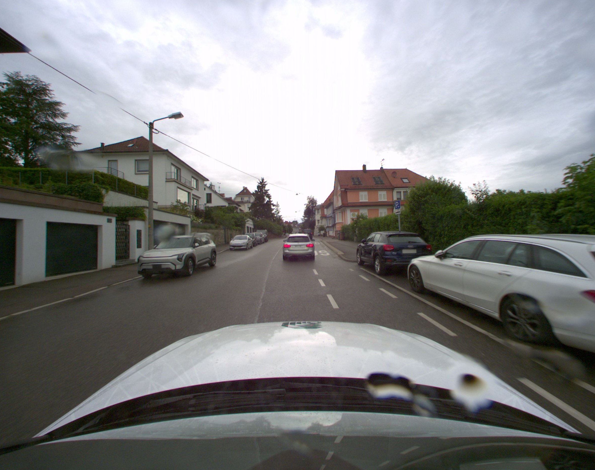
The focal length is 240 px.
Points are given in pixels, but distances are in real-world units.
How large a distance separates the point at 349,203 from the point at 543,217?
3575 centimetres

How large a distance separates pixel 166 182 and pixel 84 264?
1976 cm

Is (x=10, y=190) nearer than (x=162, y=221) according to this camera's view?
Yes

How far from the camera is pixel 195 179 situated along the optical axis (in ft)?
122

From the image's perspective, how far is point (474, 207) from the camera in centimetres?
902

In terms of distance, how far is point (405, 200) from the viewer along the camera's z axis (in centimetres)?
1368

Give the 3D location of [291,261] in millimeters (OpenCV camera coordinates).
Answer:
(-320, 1335, 12450)

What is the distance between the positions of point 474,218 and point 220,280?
9476 mm

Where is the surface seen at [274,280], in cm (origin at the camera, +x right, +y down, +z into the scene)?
(-72, 138, 760)

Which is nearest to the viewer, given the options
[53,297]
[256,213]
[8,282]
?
[53,297]

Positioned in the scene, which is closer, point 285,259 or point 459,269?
point 459,269

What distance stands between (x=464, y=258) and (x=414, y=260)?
1756mm

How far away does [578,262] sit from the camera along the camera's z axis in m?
2.75

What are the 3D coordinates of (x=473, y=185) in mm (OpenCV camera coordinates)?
(6307, -1751, 8638)

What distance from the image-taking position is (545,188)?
7546mm

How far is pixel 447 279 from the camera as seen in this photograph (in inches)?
186

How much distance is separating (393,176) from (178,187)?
118 ft

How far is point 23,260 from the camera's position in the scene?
7856mm

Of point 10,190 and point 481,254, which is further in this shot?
point 10,190

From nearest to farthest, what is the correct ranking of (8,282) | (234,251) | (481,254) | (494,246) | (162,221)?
(494,246)
(481,254)
(8,282)
(162,221)
(234,251)

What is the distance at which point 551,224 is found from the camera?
642 centimetres

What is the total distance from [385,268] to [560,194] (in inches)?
191

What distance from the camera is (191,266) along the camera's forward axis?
9772 mm
